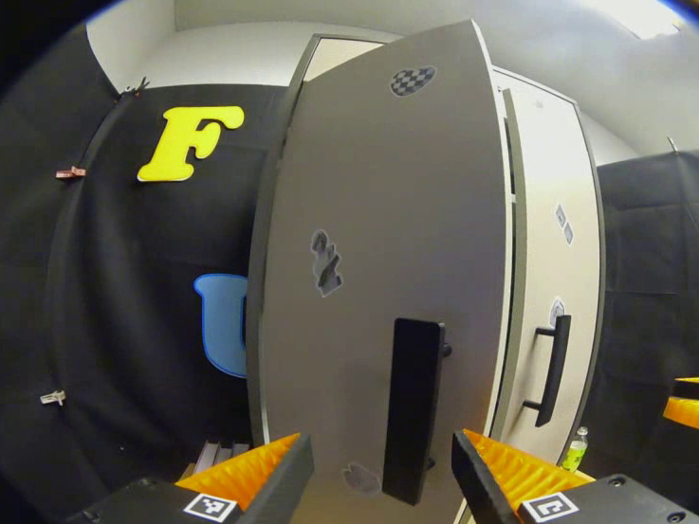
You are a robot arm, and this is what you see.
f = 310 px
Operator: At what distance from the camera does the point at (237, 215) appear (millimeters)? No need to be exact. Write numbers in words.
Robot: Eight hundred sixty-five millimetres.
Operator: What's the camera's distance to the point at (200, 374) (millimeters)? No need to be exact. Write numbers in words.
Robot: Seven hundred seventy-nine millimetres.
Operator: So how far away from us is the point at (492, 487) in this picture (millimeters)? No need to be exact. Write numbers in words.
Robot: Sixty-nine millimetres.
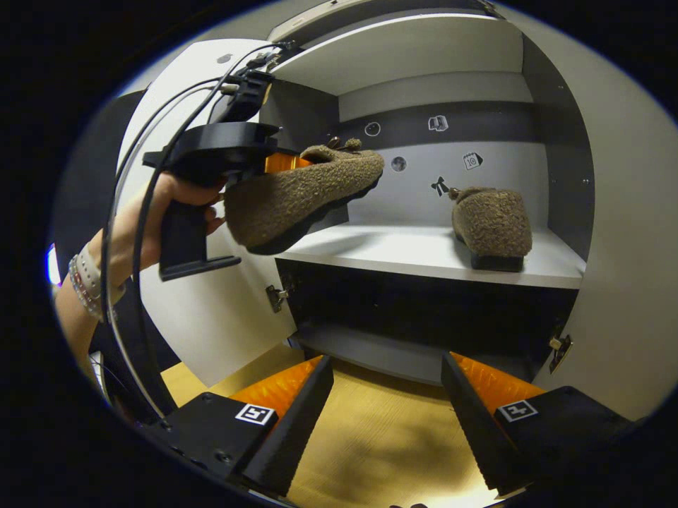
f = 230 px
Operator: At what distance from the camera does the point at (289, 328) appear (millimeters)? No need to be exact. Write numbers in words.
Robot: Four hundred thirty-five millimetres.
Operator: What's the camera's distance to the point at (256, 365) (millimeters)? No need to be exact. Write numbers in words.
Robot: Five hundred ten millimetres.
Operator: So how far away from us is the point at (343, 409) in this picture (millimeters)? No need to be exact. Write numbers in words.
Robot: Three hundred forty-one millimetres.
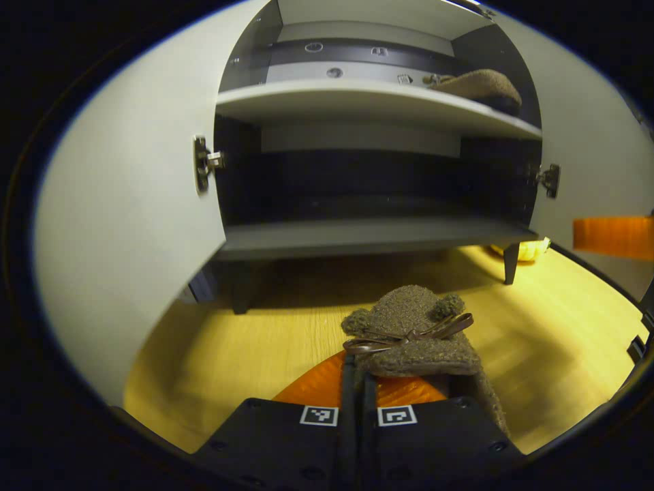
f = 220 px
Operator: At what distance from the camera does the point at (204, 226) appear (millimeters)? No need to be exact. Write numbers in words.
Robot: One hundred eighty-six millimetres.
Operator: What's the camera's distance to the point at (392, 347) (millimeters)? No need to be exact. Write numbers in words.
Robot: One hundred three millimetres.
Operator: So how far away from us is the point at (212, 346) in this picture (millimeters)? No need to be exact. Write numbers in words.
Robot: Two hundred forty-one millimetres.
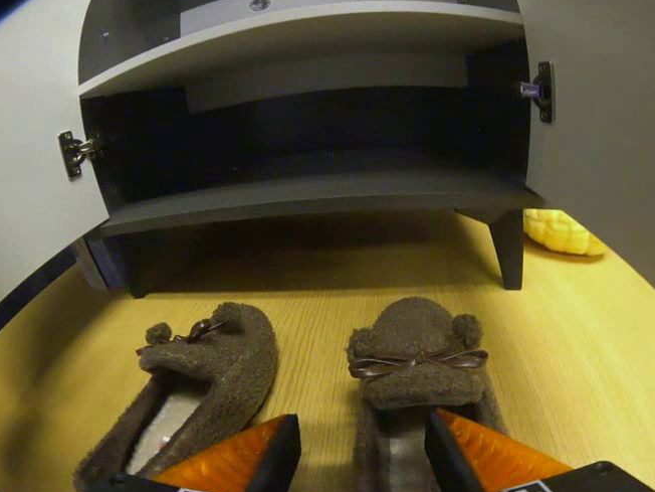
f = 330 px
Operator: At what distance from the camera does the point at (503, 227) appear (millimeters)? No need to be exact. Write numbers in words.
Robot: Two hundred seventy-one millimetres.
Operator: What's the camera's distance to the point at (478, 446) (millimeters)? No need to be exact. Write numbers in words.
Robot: Eighty-eight millimetres.
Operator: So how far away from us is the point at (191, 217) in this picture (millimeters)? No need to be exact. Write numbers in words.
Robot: Two hundred eighty-three millimetres.
